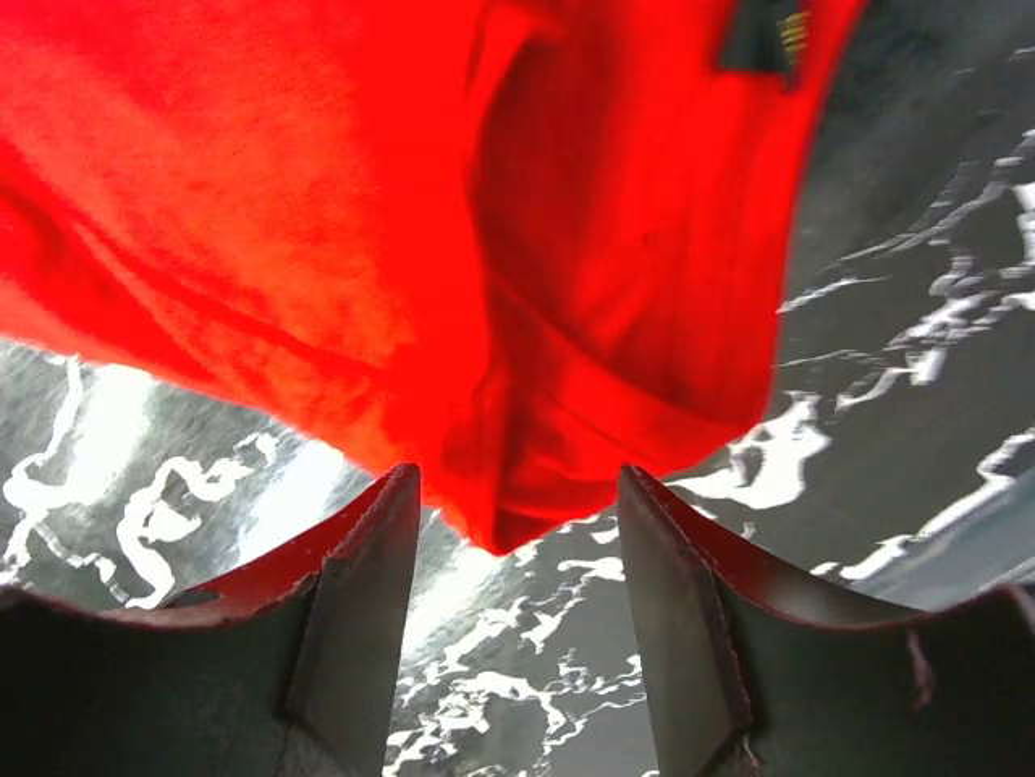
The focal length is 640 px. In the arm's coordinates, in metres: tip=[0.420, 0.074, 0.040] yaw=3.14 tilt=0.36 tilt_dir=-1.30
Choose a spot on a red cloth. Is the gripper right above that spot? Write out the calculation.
Red cloth: pixel (469, 238)
Spot straight below the gripper: (524, 434)
Offset right in the image ≈ -0.012 m
Offset up in the image ≈ 0.051 m
Image right, in the arm's axes = (cos(yaw), sin(yaw)) = (cos(3.14), sin(3.14)) = (-1.000, 0.002)
Image up, in the arm's axes = (-sin(yaw), cos(yaw)) = (-0.002, -1.000)
Move = offset right × image right + offset up × image up = -0.012 × (-1.000, 0.002) + 0.051 × (-0.002, -1.000) = (0.012, -0.051) m
Target = tip + move = (0.420, 0.074) + (0.012, -0.051) = (0.432, 0.023) m
Length of the move = √(0.012² + (-0.051)²) = 0.052 m
Lined up (within 0.02 m)? 0.052 ≥ 0.02, so no
